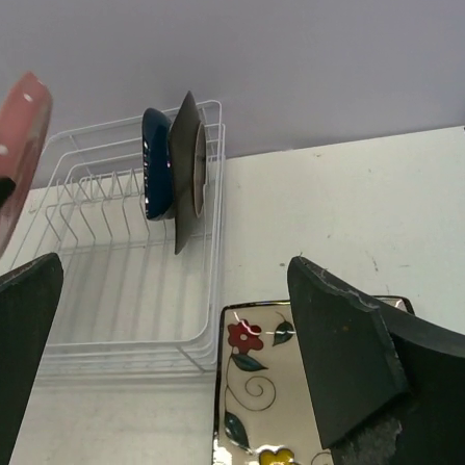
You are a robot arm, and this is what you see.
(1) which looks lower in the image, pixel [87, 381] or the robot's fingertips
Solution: In the image, pixel [87, 381] appears lower than the robot's fingertips.
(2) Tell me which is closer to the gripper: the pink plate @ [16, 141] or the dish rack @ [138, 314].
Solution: The pink plate is the closer one.
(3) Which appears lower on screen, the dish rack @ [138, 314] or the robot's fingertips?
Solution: In the image, the dish rack @ [138, 314] appears lower than the robot's fingertips.
